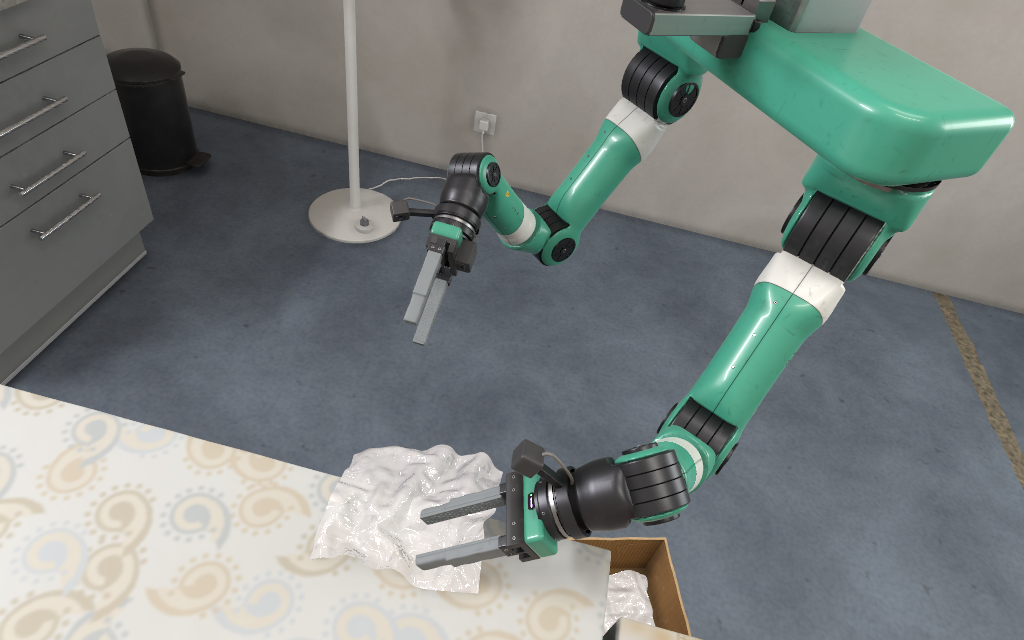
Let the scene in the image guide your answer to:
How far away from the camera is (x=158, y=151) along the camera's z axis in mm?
2226

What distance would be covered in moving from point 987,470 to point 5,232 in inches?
105.14

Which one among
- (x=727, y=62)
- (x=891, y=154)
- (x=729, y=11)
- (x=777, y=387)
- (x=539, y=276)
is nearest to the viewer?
(x=891, y=154)

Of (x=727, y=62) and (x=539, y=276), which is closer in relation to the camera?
(x=727, y=62)

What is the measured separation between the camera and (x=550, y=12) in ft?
6.984

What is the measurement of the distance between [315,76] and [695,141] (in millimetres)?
1478

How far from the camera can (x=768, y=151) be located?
2.291 metres

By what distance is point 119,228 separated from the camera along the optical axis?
1753 mm

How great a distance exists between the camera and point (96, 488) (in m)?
0.672

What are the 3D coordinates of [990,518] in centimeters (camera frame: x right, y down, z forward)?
(133.5, 55.4, 175.8)

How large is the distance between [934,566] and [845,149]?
147.5cm

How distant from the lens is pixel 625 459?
58.9 centimetres

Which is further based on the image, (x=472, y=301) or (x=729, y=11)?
(x=472, y=301)

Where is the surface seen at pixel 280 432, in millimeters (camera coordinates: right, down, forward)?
(-590, 287, 1606)

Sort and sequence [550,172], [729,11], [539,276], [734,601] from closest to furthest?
[729,11] → [734,601] → [539,276] → [550,172]

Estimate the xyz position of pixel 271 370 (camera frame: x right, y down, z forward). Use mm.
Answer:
(-665, 140, 1742)

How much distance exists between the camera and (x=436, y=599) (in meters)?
0.644

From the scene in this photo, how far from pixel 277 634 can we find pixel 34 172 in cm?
135.7

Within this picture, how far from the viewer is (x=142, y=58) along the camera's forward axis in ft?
6.881

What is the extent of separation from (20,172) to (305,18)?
1249 mm

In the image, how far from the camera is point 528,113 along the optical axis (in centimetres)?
238.1

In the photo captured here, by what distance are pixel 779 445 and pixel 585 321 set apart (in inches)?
27.24

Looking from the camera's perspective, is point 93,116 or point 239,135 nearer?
point 93,116
